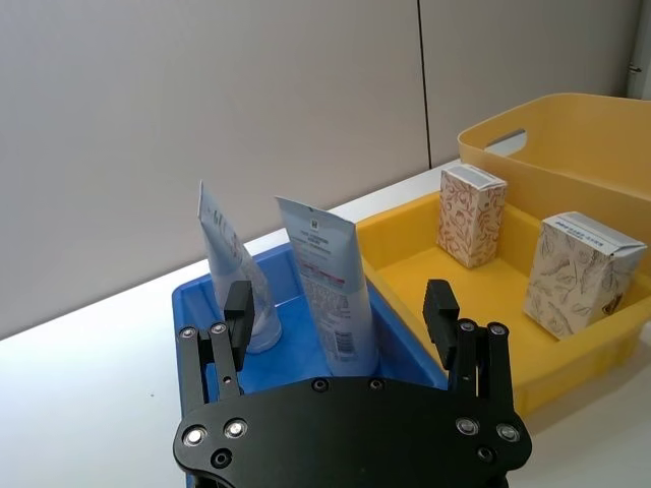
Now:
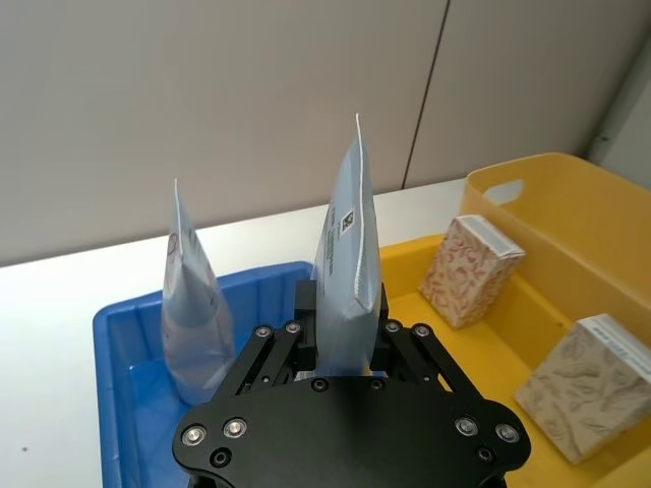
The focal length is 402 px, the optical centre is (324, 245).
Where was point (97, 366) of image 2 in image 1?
[174, 319]
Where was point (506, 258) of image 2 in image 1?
[486, 190]
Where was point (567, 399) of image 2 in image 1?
[557, 294]
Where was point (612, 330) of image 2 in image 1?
[575, 221]
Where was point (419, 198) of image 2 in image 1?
[444, 173]
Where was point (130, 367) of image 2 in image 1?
hidden
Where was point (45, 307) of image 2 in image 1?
[148, 305]
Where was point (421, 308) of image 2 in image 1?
[440, 258]
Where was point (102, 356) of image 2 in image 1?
[177, 313]
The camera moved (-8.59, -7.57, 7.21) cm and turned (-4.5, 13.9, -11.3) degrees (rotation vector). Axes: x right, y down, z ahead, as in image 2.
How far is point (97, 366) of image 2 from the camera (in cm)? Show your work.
In image 1: (174, 319)
Lens distortion: small
Without the rotation = (174, 319) rotated by (4.5, -13.9, 11.3) degrees = (41, 250)
Shift in y = 250 - 366 = -116 px
Pixels from centre = 250 - 245 = 5 px
Depth = (focal length * move down - pixels from centre * move ahead) / shift = (402 * (-7.57) - 5 * 7.21) / (-116) = (-3043.14 - 36.05) / (-116) = -3079.19 / (-116) = 26.5 cm
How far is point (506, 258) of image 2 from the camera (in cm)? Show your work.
In image 1: (486, 190)
Lens distortion: small
Without the rotation = (486, 190) rotated by (4.5, -13.9, 11.3) degrees = (392, 184)
Shift in x = 392 - 506 = -114 px
Pixels from centre = 392 - 324 = 68 px
Depth = (focal length * move right - pixels from centre * move ahead) / shift = (402 * (-8.59) - 68 * 7.21) / (-114) = (-3453.18 - 490.28) / (-114) = -3943.46 / (-114) = 34.6 cm
